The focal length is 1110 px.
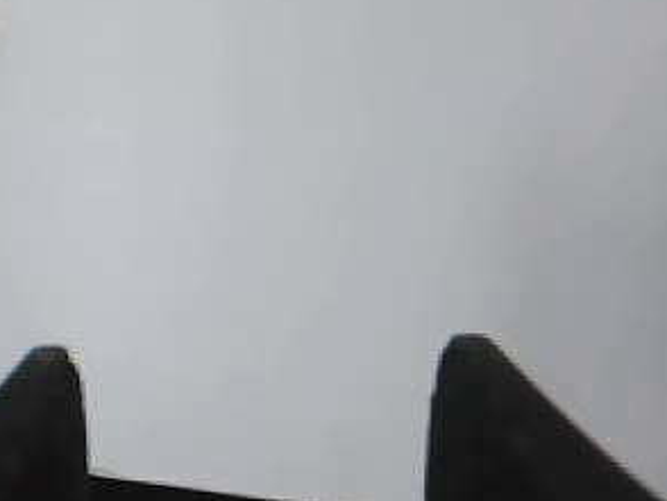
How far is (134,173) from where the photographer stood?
332 millimetres

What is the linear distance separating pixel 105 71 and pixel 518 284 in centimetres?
13.8

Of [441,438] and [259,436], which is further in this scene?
[259,436]

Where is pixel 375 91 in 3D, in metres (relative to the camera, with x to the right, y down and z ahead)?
(0.012, -0.047, 0.327)

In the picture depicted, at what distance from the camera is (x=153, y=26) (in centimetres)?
33.1

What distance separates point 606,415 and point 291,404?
0.090m

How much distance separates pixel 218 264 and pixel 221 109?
0.046 meters

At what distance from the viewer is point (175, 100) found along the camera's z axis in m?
0.331

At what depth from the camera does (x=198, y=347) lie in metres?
0.332

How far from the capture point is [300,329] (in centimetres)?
33.0

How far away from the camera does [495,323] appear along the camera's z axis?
0.326 metres

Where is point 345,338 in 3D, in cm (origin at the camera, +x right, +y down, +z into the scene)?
(0.4, 2.6, 32.9)

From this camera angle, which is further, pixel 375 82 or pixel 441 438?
pixel 375 82

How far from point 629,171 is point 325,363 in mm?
103

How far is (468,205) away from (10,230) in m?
0.138

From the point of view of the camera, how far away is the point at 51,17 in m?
0.333

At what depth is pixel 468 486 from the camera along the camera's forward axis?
10.6 centimetres

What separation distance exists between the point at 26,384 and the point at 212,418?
0.231m

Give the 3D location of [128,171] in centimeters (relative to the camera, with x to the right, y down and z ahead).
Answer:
(-6.2, -2.4, 33.3)

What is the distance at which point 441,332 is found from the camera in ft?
1.074
